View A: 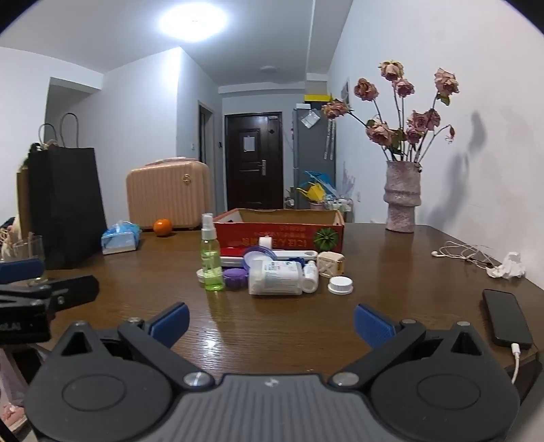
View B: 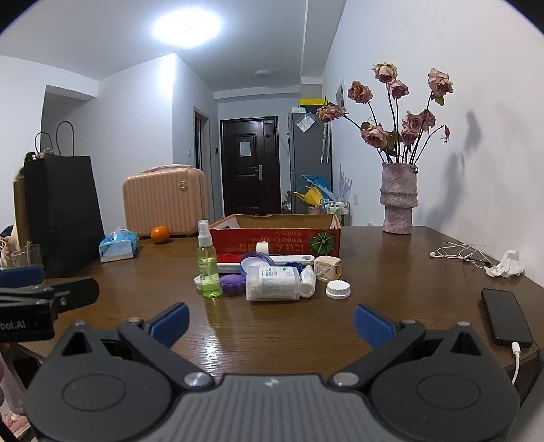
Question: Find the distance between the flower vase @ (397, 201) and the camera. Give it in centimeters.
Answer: Around 74.7 centimetres.

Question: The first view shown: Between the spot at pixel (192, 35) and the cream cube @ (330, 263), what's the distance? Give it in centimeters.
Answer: I'd say 329.1 centimetres.

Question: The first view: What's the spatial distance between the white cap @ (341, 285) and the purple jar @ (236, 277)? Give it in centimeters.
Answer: Approximately 17.7 centimetres.

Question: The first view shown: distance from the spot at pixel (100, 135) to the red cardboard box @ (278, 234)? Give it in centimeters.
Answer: 360.0 centimetres

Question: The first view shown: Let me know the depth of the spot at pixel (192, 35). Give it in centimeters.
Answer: Roughly 219.0 centimetres.

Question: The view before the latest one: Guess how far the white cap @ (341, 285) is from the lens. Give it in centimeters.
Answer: 39.6 centimetres or so.

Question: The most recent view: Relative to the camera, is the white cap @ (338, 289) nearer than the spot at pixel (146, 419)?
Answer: no

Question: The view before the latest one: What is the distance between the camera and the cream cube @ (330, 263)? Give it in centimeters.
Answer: I'd say 45.2 centimetres.

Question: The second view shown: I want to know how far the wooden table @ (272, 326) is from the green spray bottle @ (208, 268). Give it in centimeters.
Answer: They're about 14.4 centimetres apart.

